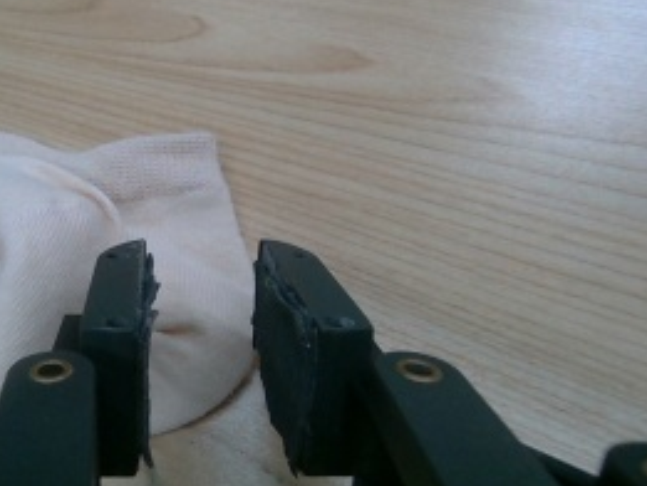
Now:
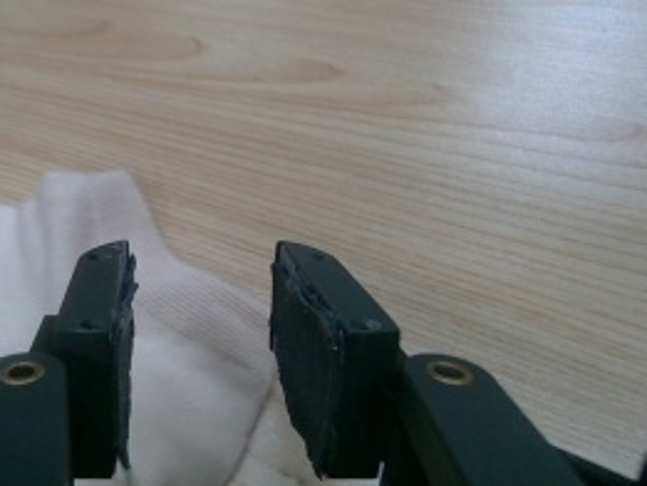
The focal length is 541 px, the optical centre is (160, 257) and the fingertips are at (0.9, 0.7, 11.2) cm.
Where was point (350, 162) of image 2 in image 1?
[376, 173]
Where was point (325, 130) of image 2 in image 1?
[347, 132]
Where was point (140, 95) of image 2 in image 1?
[130, 83]
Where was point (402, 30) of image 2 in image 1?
[442, 10]
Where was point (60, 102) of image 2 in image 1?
[39, 90]
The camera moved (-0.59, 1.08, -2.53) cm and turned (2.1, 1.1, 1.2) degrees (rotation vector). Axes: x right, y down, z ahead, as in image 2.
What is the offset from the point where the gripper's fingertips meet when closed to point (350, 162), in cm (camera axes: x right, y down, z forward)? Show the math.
Same point in image 1: (376, 173)
Lens distortion: small
Without the rotation = (376, 173) rotated by (-2.1, -1.1, -1.2) degrees = (361, 189)
Shift in y = 189 - 162 = 27 px
Pixels from centre = 189 - 257 = -68 px
Depth = (focal length · move down - pixels from centre · move ahead) / shift = (541 · 1.08 - (-68) · (-2.53)) / 27 = (584.28 - 172.04) / 27 = 412.24 / 27 = 15.3 cm
Right of the camera = (x - centre x) · depth / focal length = (350 - 160) · 15.3 / 541 = 5.4 cm
Down from the camera = (y - centre y) · depth / focal length = (162 - 257) · 15.3 / 541 = -2.7 cm
Offset = (right, down, depth) - fingertips = (5.4, -2.7, 15.3) - (0.9, 0.7, 11.2) = (4.5, -3.4, 4.1) cm
Is that point where the fingertips would close? no
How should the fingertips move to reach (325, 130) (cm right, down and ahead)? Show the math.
Same point in image 1: (347, 132)
Lens distortion: small
Without the rotation = (347, 132) rotated by (-2.1, -1.1, -1.2) degrees = (332, 150)
Shift in y = 150 - 130 = 20 px
Pixels from centre = 150 - 257 = -107 px
Depth = (focal length · move down - pixels from centre · move ahead) / shift = (541 · 1.08 - (-107) · (-2.53)) / 20 = (584.28 - 270.71) / 20 = 313.57 / 20 = 15.7 cm
Right of the camera = (x - centre x) · depth / focal length = (325 - 160) · 15.7 / 541 = 4.8 cm
Down from the camera = (y - centre y) · depth / focal length = (130 - 257) · 15.7 / 541 = -3.7 cm
Offset = (right, down, depth) - fingertips = (4.8, -3.7, 15.7) - (0.9, 0.7, 11.2) = (3.9, -4.4, 4.5) cm
Is that point where the fingertips would close? no
